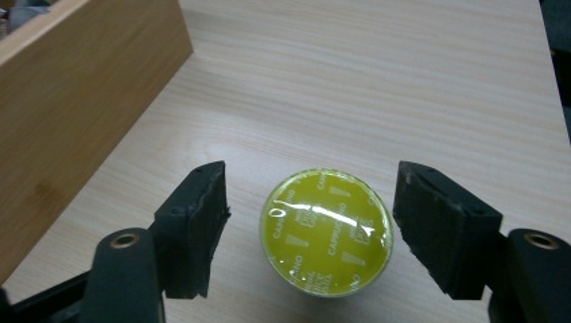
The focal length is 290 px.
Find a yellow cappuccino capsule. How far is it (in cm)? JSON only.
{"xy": [326, 226], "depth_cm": 11.5}
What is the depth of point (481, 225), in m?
0.07
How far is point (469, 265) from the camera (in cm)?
6.9
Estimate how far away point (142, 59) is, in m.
0.18
